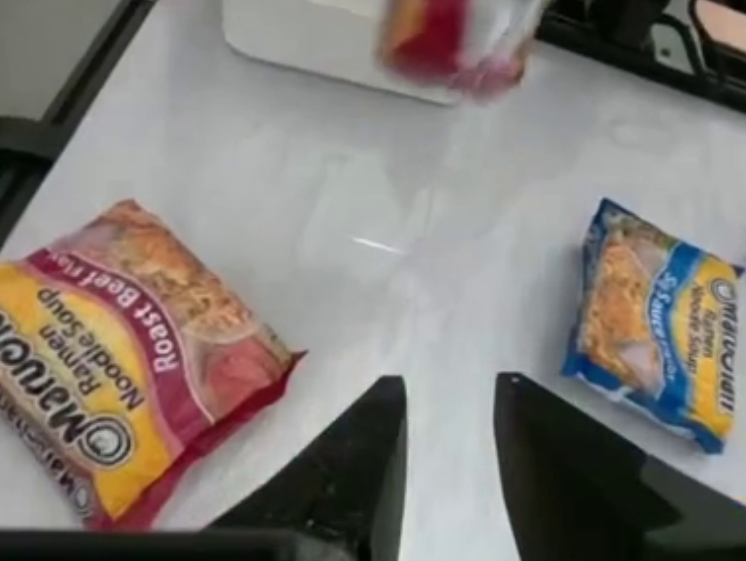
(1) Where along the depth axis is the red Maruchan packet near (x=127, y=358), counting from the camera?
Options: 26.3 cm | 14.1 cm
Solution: 26.3 cm
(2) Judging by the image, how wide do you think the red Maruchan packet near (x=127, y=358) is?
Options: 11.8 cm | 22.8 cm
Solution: 11.8 cm
